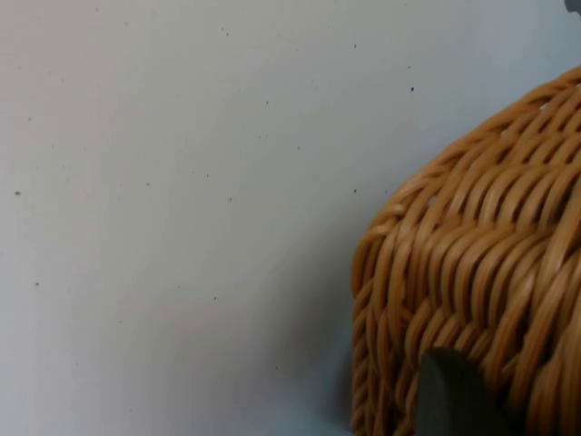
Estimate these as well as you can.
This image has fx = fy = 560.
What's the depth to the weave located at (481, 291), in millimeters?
119 millimeters
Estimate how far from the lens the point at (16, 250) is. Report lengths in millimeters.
158 millimeters
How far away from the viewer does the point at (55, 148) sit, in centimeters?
16.1 centimeters
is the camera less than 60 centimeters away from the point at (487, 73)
Yes
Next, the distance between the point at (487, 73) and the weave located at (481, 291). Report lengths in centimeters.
30.0 centimeters
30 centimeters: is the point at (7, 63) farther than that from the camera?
No
